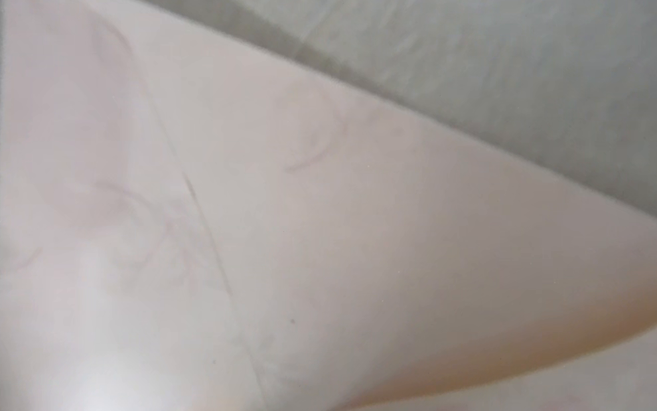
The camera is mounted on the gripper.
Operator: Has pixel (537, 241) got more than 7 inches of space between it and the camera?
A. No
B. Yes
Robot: A. No
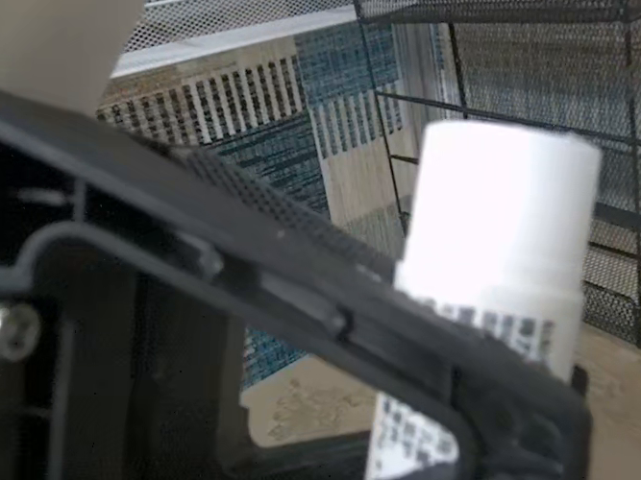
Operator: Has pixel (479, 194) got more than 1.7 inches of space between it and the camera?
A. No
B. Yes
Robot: B. Yes
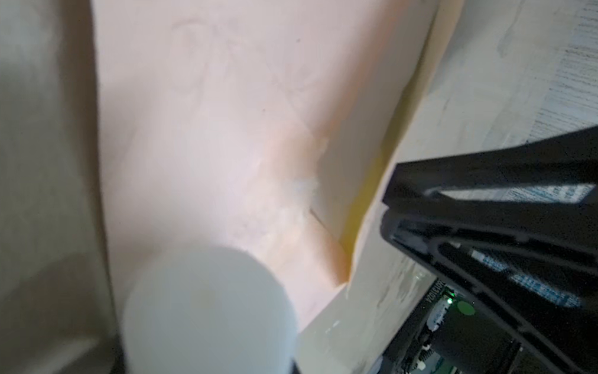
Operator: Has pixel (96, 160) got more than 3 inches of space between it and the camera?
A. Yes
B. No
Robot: B. No
